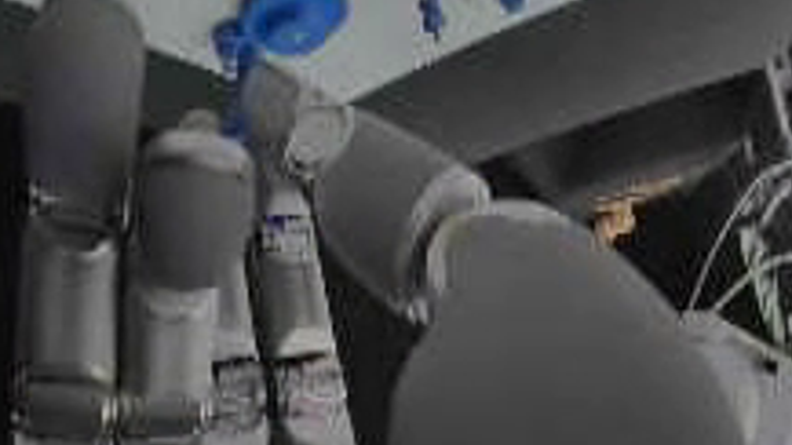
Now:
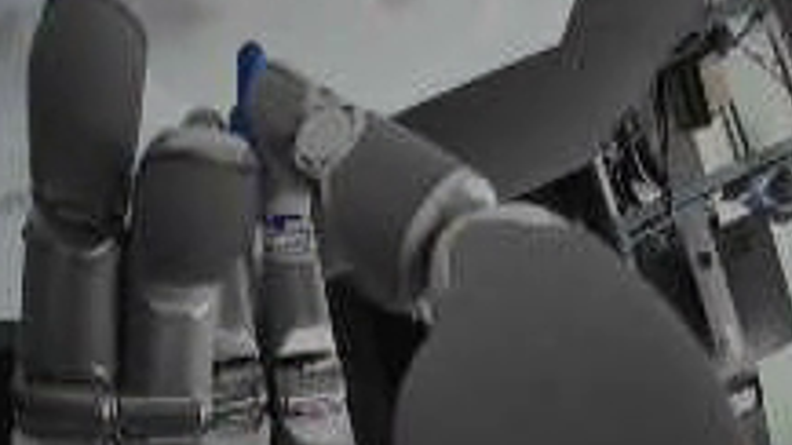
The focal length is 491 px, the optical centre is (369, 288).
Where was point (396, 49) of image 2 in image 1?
out of view
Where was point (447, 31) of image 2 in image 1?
out of view
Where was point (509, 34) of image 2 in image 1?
out of view
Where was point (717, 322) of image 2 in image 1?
out of view
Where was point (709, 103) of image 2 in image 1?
out of view
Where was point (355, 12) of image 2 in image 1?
out of view
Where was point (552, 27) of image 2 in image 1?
out of view
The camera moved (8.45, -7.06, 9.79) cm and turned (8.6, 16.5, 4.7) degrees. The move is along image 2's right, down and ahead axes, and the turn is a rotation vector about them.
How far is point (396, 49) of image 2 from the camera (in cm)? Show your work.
Same point in image 1: out of view, so can't triangulate
Depth by eye ≈ 19.3 cm
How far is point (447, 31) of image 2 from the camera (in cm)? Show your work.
Same point in image 1: out of view, so can't triangulate
Depth by eye ≈ 19.3 cm
